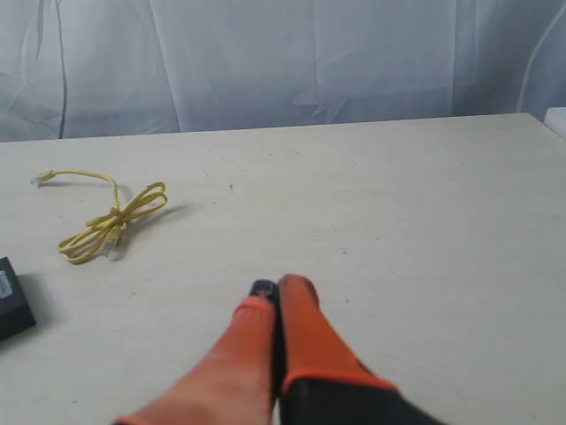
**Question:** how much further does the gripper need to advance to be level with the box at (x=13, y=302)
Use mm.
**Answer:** 206

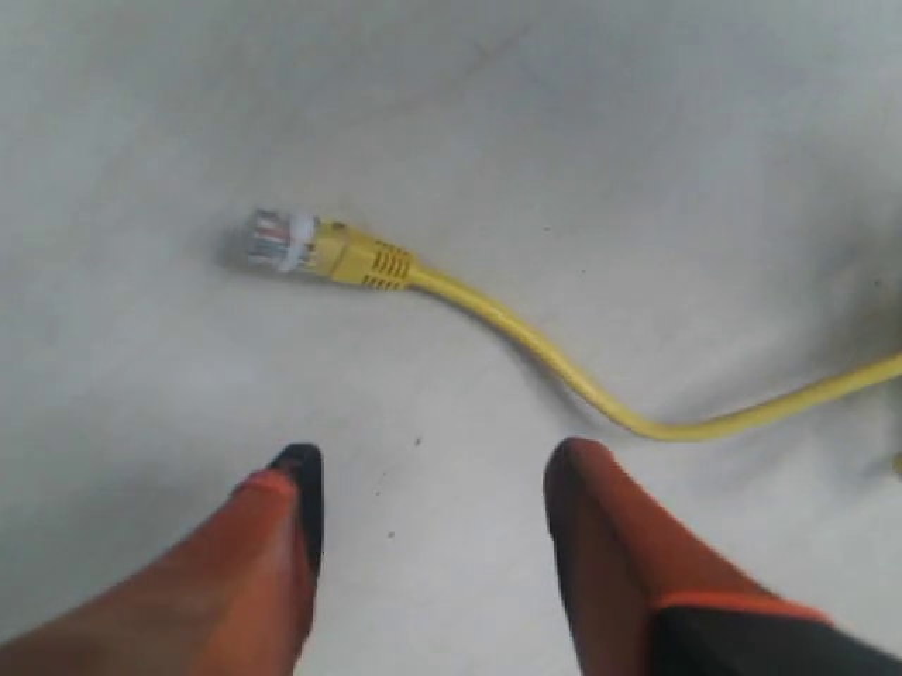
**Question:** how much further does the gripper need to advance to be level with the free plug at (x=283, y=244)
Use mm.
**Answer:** 40

